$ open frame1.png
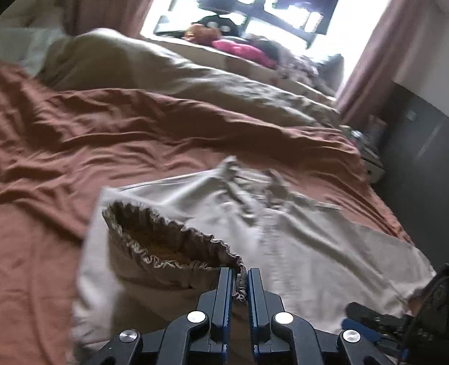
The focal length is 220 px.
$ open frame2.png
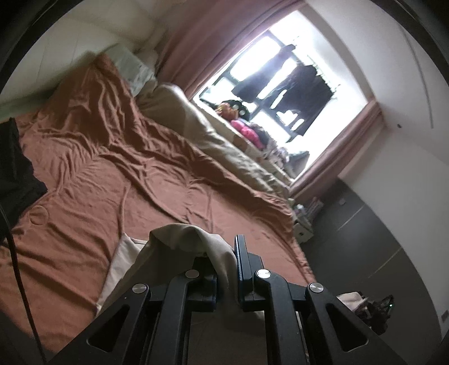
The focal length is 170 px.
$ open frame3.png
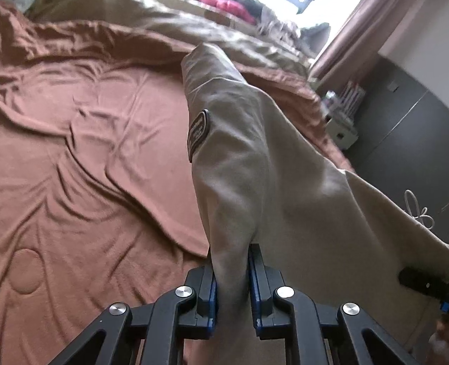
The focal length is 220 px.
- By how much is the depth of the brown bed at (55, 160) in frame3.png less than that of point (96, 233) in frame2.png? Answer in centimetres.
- 6.3 cm
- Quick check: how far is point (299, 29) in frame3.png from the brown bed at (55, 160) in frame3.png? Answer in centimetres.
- Approximately 190.7 cm
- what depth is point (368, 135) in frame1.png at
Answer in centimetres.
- Approximately 143.6 cm
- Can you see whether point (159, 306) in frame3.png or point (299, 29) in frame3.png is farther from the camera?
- Point (299, 29) in frame3.png
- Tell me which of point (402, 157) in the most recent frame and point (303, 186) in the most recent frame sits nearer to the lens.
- Point (303, 186) in the most recent frame
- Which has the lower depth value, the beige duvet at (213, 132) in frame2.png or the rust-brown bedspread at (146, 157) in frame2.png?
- The rust-brown bedspread
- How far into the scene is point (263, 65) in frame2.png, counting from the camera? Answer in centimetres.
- Approximately 153.9 cm
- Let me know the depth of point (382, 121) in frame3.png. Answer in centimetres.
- Approximately 128.2 cm
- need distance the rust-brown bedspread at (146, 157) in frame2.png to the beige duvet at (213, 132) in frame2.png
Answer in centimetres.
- Approximately 65.6 cm
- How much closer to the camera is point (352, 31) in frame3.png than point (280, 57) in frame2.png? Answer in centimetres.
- 40.4 cm
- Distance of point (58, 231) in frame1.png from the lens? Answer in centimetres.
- Approximately 26.5 cm
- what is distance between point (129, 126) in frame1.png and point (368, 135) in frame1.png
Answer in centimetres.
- Approximately 164.9 cm
